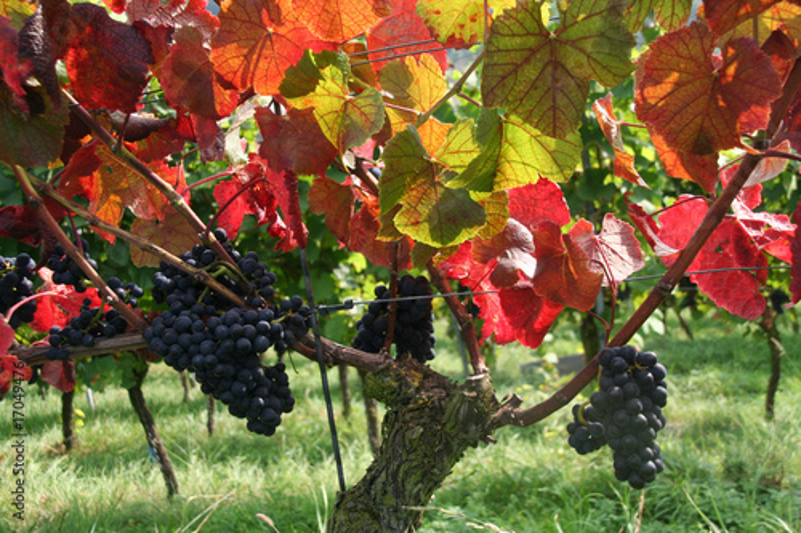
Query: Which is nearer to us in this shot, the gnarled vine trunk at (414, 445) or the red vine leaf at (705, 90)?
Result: The red vine leaf
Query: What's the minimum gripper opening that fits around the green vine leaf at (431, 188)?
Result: 3.6 inches
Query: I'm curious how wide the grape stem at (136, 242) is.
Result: 0.3 inches
